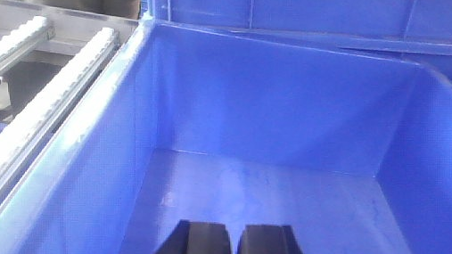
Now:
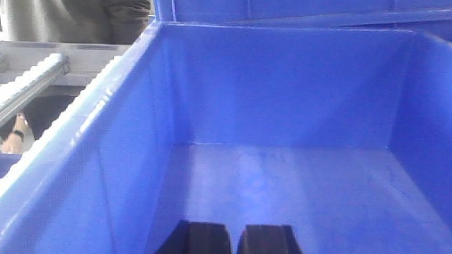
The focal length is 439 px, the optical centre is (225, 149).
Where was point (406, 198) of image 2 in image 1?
[388, 242]
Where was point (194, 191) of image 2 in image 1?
[169, 210]
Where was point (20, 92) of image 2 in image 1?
out of view
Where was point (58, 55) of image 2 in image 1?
[42, 19]
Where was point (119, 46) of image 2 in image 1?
[109, 18]
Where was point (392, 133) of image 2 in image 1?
[382, 164]
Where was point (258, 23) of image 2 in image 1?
[259, 33]
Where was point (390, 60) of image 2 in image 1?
[391, 91]
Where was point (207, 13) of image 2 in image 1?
[205, 15]
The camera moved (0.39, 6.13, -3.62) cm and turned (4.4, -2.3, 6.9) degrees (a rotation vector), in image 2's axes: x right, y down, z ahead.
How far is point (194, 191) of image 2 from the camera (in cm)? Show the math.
In image 1: (169, 210)
Lens distortion: small
Corrected for the turn = (169, 210) rotated by (-4.4, 2.3, -6.9) degrees = (196, 250)
Shift in y = 250 - 191 = 59 px
Pixels from centre = 250 - 149 = 101 px
Depth = (focal length * move down - pixels from centre * move ahead) / shift = (439 * 6.13 - 101 * (-3.62)) / 59 = (2691.07 - (-365.62)) / 59 = 3056.69 / 59 = 51.8 cm
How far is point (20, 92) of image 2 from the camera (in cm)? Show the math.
In image 1: out of view, so can't triangulate
Depth by eye: about 85.5 cm
